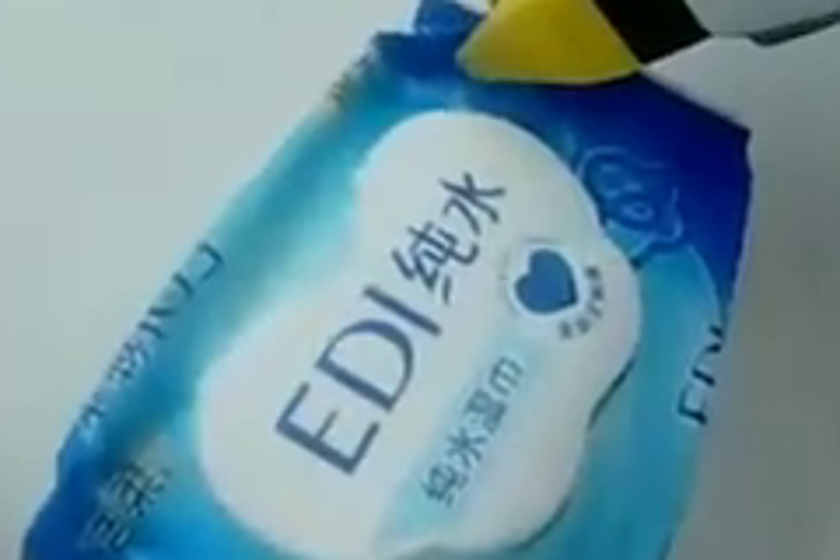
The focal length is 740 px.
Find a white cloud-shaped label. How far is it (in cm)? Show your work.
Position in the image: (397, 411)
Endpoints: (310, 273), (577, 471)
Apparent size = sqrt((577 - 310)^2 + (471 - 273)^2) = 332 px
Physical size ≈ 6.8 cm
Distance = focal length * physical size / apparent size = 740 * 6.8 / 332 = 15.2 cm
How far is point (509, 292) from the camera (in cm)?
15.6
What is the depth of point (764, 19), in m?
0.112
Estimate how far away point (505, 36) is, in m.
0.160
